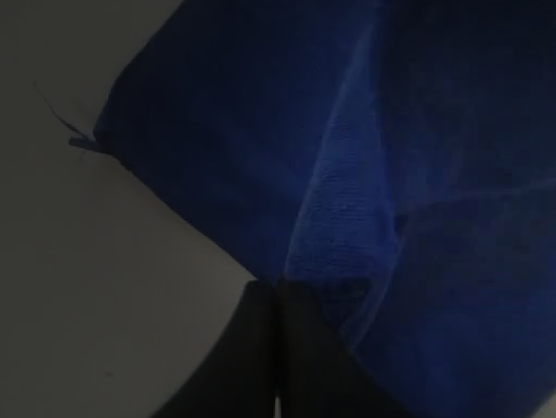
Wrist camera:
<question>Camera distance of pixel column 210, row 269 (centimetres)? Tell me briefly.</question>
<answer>The camera is 33.3 centimeters from pixel column 210, row 269.</answer>
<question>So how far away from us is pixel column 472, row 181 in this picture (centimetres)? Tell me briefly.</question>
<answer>Pixel column 472, row 181 sits about 31.7 centimeters away.</answer>
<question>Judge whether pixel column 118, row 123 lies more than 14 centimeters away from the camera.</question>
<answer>Yes</answer>
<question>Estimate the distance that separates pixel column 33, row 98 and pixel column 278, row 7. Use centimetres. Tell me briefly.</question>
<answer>Approximately 16.8 centimeters.</answer>
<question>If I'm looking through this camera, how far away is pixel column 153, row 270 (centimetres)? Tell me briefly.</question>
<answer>Close to 33.4 centimeters.</answer>
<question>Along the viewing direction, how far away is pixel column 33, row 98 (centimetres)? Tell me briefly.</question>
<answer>I'd estimate 34.0 centimeters.</answer>
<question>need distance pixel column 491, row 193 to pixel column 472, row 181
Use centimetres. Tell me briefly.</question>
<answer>Roughly 1.3 centimeters in a straight line.</answer>
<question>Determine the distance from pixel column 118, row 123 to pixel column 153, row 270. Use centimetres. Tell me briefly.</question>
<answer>Somewhere around 9.5 centimeters.</answer>
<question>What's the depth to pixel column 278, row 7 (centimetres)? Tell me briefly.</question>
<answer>Estimated at 32.9 centimeters.</answer>
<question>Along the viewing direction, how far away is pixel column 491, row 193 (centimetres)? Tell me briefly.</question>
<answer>The depth is 31.8 centimeters.</answer>
